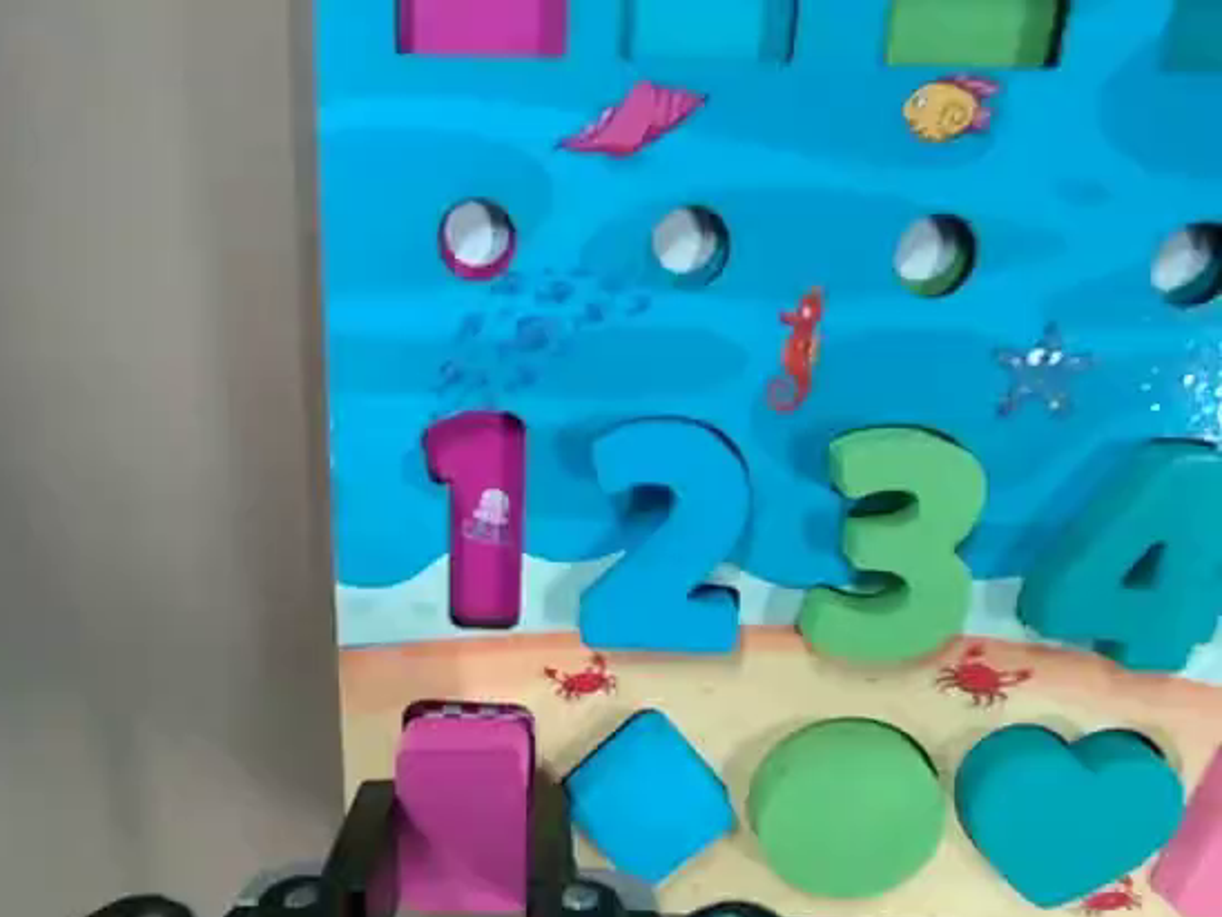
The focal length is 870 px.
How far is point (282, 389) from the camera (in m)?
0.144
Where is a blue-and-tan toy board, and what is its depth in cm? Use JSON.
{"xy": [772, 335], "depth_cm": 13.1}
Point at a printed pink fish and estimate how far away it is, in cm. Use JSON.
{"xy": [650, 110], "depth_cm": 12.2}
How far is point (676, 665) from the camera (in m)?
0.148
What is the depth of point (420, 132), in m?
0.124
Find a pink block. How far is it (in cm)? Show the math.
Pixel: (460, 768)
Edges: (463, 719), (463, 911)
Size in the image = 911 - 719 = 192 px
Physical size ≈ 3.3 cm
Depth = focal length × physical size / size in the image = 870 × 3.3 / 192 = 15.0 cm
